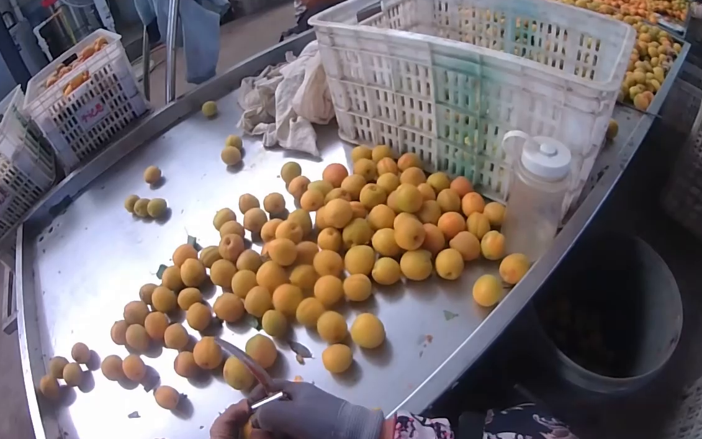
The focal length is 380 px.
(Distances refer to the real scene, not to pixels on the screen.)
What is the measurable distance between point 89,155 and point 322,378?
968 mm

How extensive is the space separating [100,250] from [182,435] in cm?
47.8

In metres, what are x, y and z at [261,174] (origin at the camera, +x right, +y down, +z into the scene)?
(-0.184, -0.095, 0.769)

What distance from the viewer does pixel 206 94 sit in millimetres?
987

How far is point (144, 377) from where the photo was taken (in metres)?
0.49

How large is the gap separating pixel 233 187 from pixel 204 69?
0.54m

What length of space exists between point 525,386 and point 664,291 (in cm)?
31.3

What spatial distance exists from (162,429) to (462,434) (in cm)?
42.8

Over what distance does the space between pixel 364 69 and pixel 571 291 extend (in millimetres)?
595

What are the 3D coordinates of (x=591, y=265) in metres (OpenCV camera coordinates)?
(0.478, 0.085, 0.642)

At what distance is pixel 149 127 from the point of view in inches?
37.82

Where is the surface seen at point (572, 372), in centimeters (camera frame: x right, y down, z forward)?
(30.9, 20.9, 43.2)

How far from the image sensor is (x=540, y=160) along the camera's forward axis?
1.374ft

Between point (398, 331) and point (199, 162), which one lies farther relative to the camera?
point (199, 162)

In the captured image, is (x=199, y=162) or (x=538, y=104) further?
(x=199, y=162)

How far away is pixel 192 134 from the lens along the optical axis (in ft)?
3.04

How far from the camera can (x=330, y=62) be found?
25.87 inches

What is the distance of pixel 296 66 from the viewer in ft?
2.74

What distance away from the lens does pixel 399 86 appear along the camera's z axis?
0.61m

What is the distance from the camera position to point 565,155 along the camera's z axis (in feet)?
1.36
